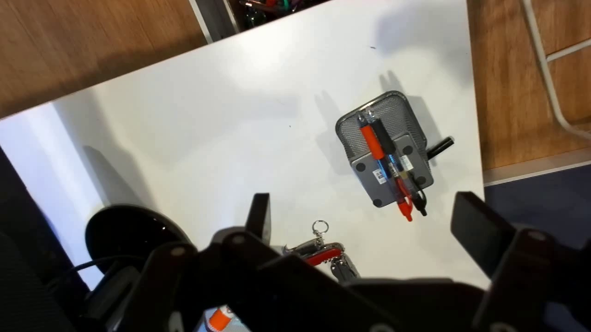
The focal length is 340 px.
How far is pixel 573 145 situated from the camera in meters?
1.214

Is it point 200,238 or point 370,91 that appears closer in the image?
point 370,91

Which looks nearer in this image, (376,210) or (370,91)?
(370,91)

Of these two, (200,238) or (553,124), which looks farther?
(553,124)

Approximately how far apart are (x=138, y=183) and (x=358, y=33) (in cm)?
39.4

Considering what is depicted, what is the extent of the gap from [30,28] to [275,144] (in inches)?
50.85

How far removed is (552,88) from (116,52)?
1.516 metres

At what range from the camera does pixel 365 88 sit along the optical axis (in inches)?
16.81

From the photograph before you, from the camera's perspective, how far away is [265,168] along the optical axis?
49.6 cm

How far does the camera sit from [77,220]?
58.2 centimetres

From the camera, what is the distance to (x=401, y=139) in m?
0.338

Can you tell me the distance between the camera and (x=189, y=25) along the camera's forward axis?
116.3cm

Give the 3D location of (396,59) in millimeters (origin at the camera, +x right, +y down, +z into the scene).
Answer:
(118, -131, 408)

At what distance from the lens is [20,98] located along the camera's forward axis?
1.366 m

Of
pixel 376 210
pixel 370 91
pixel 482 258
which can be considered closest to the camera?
pixel 482 258

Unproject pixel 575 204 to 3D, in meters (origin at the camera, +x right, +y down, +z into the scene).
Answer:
(0.878, 0.113, 1.075)

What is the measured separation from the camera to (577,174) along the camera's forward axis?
1.152m

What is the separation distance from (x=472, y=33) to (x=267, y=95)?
0.942m

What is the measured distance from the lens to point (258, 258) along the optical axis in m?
0.103

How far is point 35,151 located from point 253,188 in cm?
34.6

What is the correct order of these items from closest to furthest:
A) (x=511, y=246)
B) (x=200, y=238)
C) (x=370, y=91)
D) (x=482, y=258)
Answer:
(x=511, y=246), (x=482, y=258), (x=370, y=91), (x=200, y=238)

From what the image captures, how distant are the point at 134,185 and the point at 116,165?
0.040 m

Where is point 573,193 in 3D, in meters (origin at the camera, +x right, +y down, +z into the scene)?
(0.899, 0.082, 1.106)
